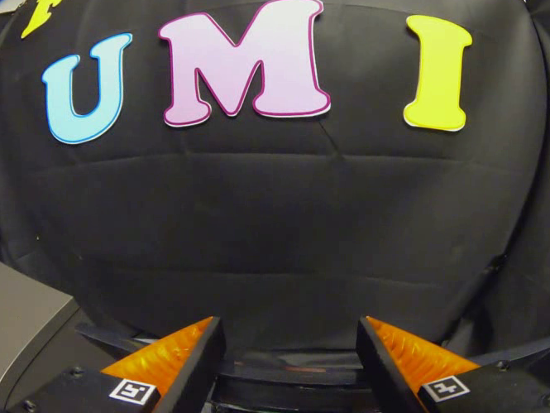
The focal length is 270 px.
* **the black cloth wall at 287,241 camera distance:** 65.4cm
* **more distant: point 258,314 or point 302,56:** point 258,314
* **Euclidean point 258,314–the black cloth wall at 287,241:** 34.2cm
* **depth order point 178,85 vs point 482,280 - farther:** point 482,280
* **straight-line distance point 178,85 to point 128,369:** 59.9cm
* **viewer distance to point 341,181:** 57.9cm
